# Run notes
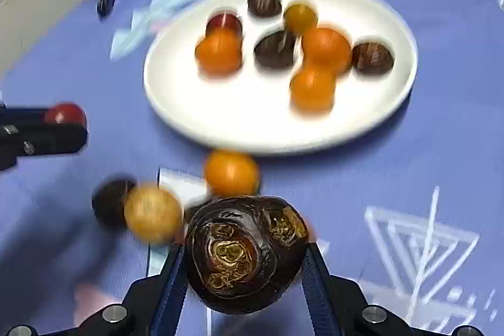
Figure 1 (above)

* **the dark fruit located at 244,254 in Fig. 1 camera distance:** 105mm
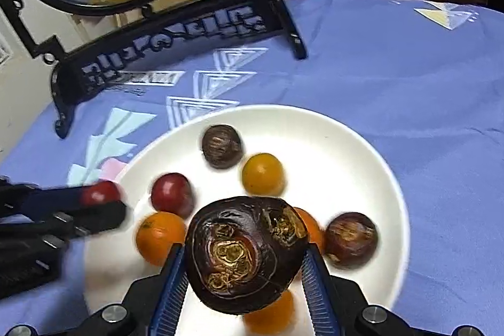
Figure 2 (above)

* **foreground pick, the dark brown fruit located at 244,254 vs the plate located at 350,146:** The dark brown fruit
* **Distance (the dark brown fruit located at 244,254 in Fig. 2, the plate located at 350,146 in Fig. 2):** 185mm
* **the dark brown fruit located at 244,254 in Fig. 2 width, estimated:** 41mm
